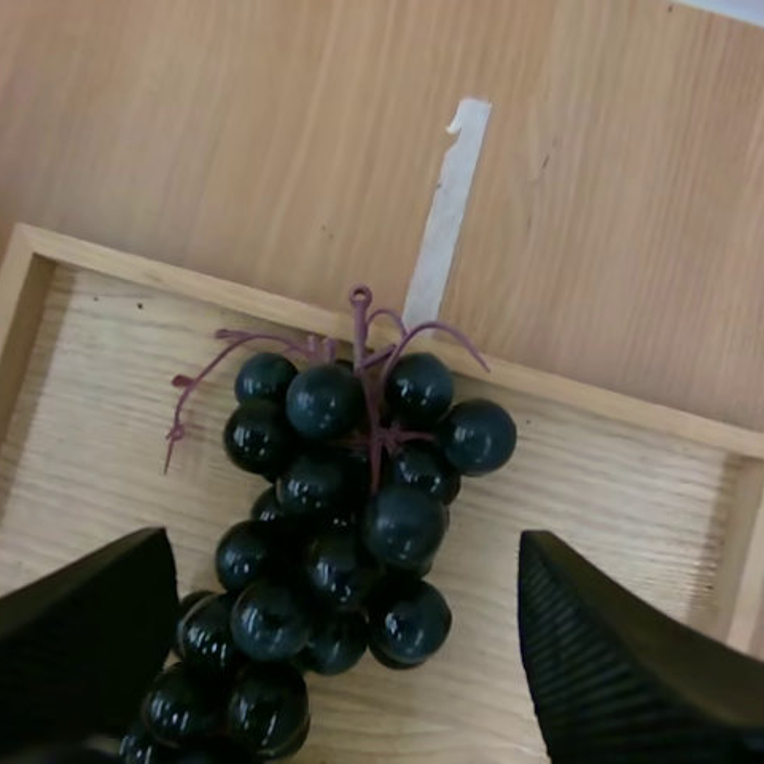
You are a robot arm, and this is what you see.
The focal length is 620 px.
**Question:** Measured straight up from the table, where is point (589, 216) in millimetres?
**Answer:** About 0 millimeters

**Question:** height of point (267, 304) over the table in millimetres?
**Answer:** About 24 millimeters

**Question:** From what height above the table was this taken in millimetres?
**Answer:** About 219 millimeters

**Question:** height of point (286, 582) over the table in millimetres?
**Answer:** About 57 millimeters

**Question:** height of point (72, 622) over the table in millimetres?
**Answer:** About 131 millimeters

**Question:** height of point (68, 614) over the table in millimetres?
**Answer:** About 133 millimeters

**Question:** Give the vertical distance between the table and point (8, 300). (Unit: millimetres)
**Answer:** About 23 millimeters

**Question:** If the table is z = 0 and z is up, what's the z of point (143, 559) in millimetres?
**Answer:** About 110 millimeters

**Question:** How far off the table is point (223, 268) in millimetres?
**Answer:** About 0 millimeters

